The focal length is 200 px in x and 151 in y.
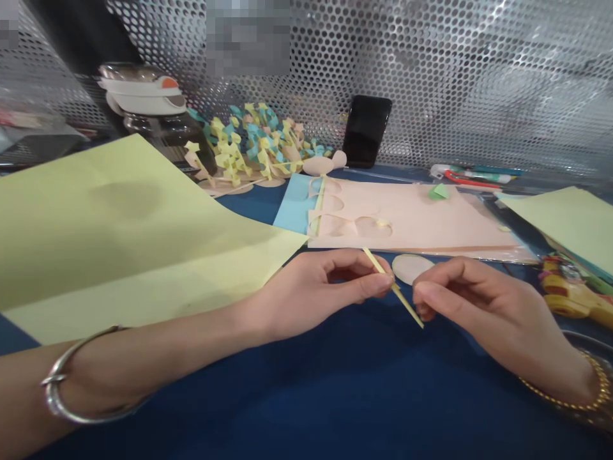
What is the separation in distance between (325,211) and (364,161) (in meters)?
0.23

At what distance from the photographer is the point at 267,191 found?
356 millimetres

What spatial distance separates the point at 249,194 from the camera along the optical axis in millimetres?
346

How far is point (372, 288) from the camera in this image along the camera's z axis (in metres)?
0.14

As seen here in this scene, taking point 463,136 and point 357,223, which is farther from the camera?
point 463,136

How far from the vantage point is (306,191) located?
13.61 inches

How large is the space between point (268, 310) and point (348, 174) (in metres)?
0.38

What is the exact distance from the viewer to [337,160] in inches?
15.46

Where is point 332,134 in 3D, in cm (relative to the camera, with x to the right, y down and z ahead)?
(5.8, -27.5, 42.9)

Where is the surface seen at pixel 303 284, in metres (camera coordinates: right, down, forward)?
(-0.002, 0.052, 0.145)

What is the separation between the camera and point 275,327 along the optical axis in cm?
12.8

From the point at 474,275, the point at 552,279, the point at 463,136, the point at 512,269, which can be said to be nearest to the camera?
the point at 474,275

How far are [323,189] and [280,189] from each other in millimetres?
76

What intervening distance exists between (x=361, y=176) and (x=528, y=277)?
1.121 ft

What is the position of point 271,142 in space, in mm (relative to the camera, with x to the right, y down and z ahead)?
(-59, -202, 361)

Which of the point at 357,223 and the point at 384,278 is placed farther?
the point at 357,223

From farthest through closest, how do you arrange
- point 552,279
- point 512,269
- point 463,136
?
point 463,136 > point 512,269 > point 552,279

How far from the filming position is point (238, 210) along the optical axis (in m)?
0.31

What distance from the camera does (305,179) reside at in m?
0.37

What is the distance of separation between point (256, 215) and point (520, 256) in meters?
0.38

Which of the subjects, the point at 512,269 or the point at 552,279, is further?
the point at 512,269

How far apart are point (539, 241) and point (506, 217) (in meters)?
0.07

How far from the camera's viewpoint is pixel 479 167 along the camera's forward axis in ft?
1.33
